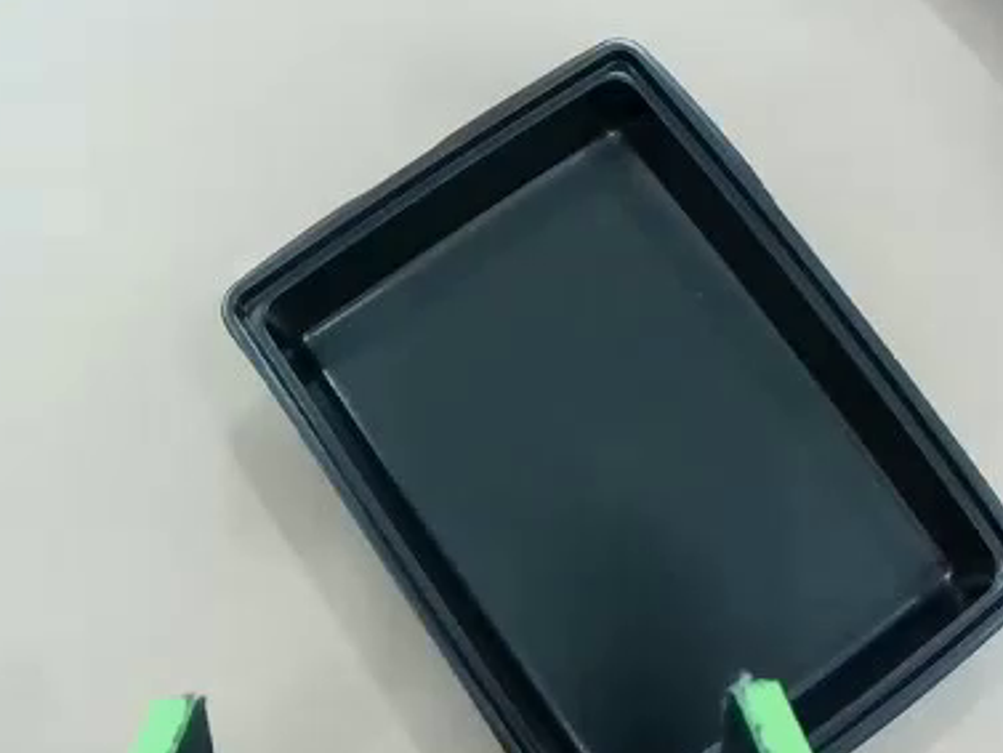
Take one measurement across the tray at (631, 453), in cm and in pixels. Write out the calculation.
True span ≈ 13.6 cm
Edges: (415, 606), (848, 306)
Apparent span = √((848 - 415)² + (606 - 306)²) = 527 px
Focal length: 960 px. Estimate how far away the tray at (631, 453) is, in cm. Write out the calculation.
Distance from the camera = focal length · true span / apparent span = 960 · 13.6 / 527 = 24.8 cm
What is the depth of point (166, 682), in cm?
26.7
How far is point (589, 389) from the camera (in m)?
0.267
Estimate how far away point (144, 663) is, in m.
0.268
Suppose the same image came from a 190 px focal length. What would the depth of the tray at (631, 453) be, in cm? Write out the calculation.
Distance from the camera = focal length · true span / apparent span = 190 · 13.6 / 527 = 4.9 cm
